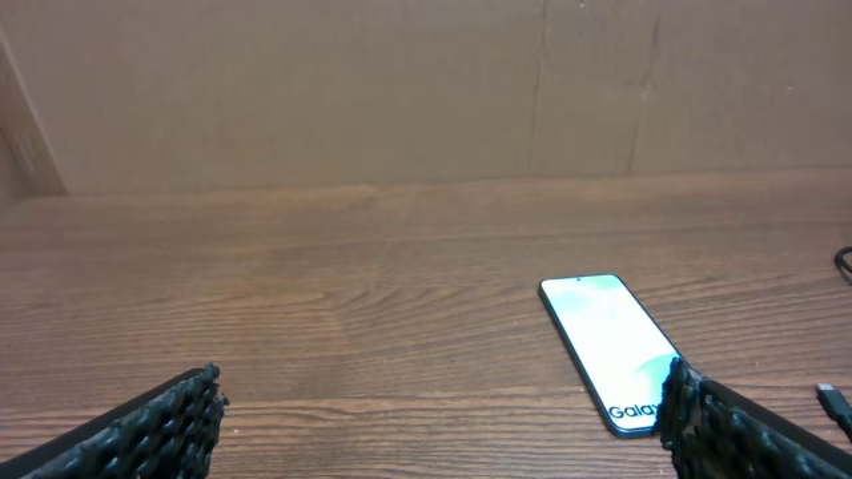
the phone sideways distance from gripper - 5.6 inches to the right
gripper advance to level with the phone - 7.1 inches
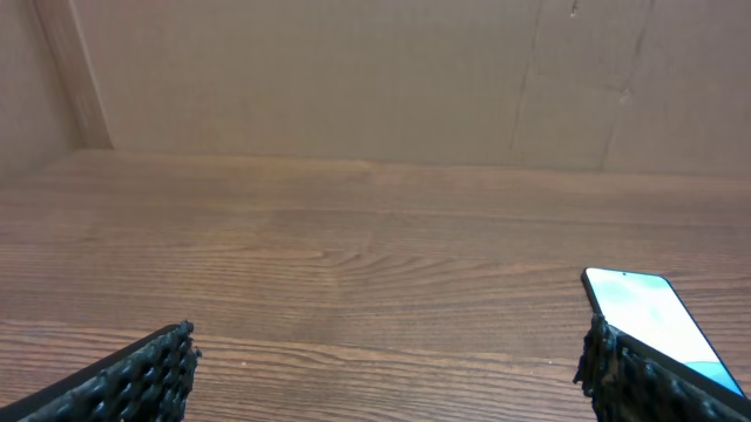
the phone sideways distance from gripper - 9.1 inches to the right
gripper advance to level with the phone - 7.9 inches
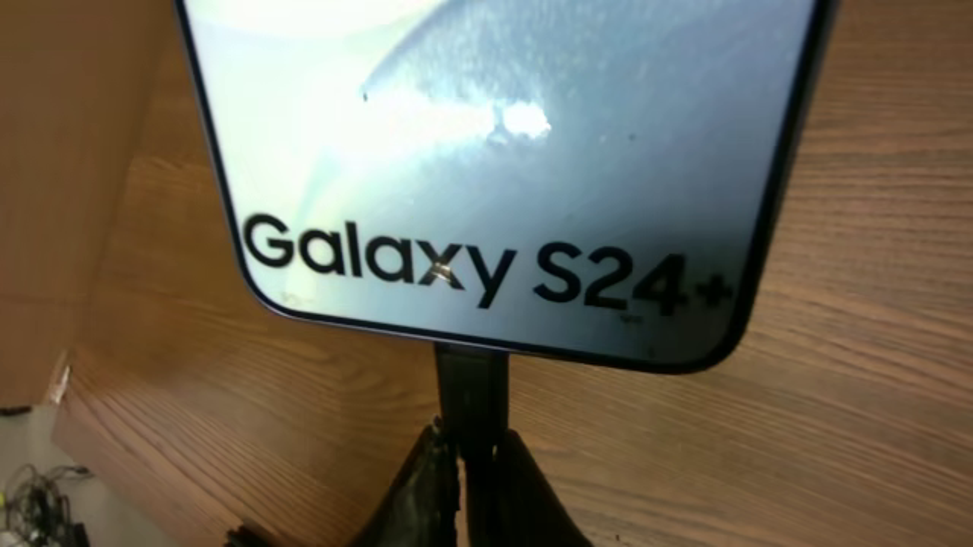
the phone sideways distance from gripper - 0.1 inches to the right
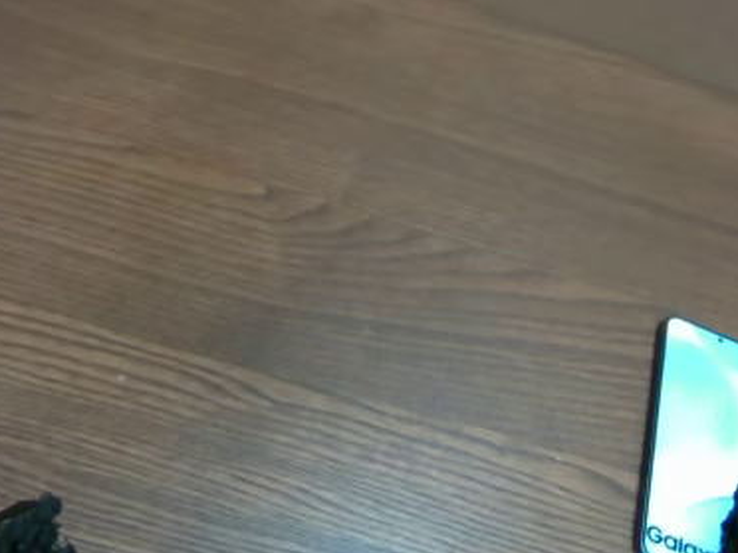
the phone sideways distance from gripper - 7.7 inches to the right
